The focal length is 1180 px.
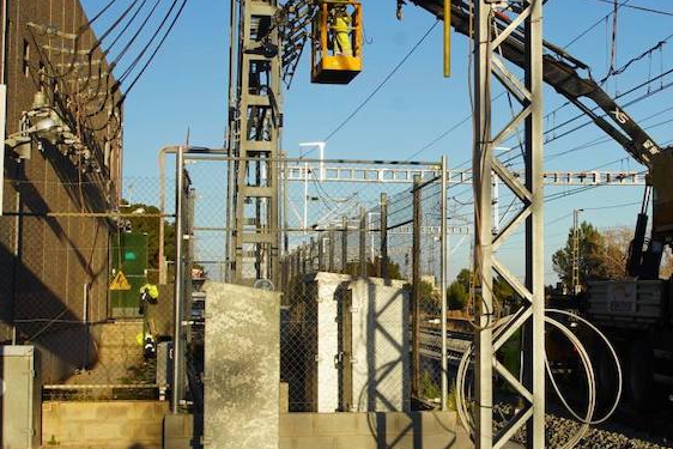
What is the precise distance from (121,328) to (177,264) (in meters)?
12.3

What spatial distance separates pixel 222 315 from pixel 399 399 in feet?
15.4

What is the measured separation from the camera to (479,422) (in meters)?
8.82

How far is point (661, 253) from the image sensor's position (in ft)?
56.3

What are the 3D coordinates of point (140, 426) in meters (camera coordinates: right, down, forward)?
(-2.14, 2.23, 13.38)

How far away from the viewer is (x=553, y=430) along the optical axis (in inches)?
619

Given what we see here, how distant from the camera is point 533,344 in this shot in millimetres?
8638

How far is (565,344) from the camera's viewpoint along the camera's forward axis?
18.7 metres

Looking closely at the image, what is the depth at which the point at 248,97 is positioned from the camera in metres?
21.0

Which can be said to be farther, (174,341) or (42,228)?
(42,228)

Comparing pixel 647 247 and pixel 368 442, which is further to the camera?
pixel 647 247

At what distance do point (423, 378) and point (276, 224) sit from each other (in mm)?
5488

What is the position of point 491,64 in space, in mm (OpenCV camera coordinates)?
(1169, -1208, 8774)

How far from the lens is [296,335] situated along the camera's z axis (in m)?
15.0

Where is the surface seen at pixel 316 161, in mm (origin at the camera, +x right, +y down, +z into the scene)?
(-209, -708, 13164)

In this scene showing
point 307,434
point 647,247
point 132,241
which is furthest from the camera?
point 132,241

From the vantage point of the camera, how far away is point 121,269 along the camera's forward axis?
28757 millimetres

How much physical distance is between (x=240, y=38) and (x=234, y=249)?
709 cm

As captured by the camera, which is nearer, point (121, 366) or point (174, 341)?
point (174, 341)

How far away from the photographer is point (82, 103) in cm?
2364

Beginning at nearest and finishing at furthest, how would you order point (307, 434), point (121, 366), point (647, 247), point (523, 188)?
1. point (523, 188)
2. point (307, 434)
3. point (647, 247)
4. point (121, 366)

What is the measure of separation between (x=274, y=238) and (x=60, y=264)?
31.6ft

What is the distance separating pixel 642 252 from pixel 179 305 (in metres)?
8.41
